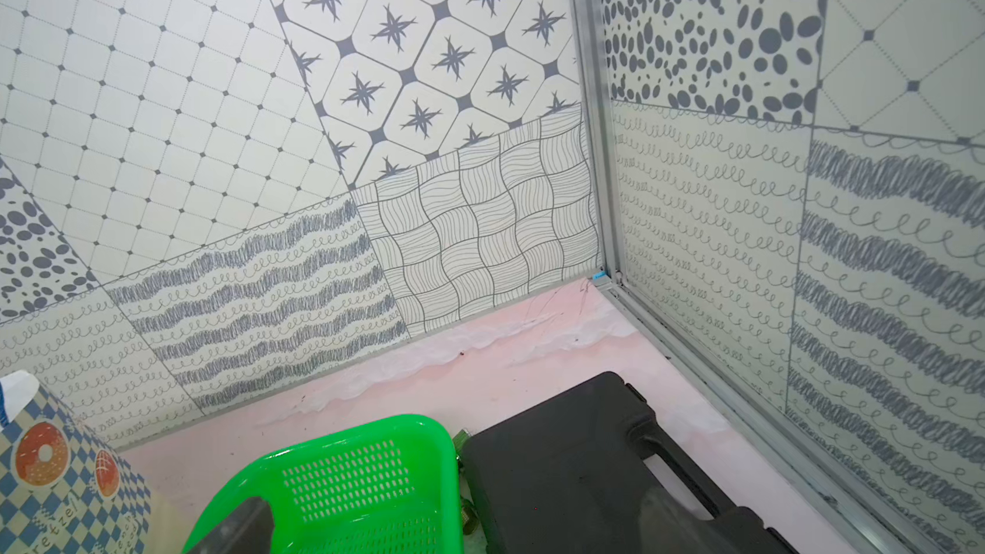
Input: What lateral correction lines the TCP up with the basket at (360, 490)? No need to be exact.
Output: left: 4 inches
Input: Would the basket remain out ahead of the end effector after it moves 20 inches forward? (Y/N)
Output: N
